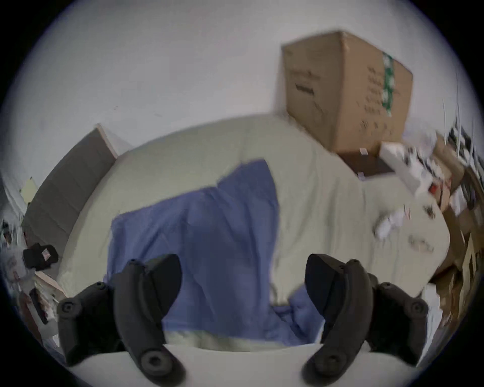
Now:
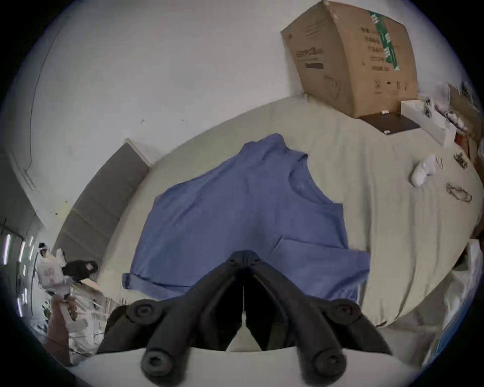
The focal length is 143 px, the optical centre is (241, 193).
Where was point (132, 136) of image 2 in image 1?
[103, 122]
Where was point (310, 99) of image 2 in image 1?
[291, 121]
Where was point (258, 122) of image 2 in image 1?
[234, 135]
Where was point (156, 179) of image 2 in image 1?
[120, 176]
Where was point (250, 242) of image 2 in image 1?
[214, 275]
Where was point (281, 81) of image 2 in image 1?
[267, 96]
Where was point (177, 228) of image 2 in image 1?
[139, 244]
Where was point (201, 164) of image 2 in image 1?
[168, 172]
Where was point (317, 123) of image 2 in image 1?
[294, 152]
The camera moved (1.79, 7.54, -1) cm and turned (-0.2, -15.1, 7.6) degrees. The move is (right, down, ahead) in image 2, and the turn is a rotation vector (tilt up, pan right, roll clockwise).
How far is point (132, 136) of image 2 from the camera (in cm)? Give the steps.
In image 1: (103, 122)
Lens distortion: too large to triangulate
Estimated depth ≈ 101.1 cm
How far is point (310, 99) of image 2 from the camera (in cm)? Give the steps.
In image 1: (291, 121)
Lens distortion: too large to triangulate
Estimated depth ≈ 67.4 cm
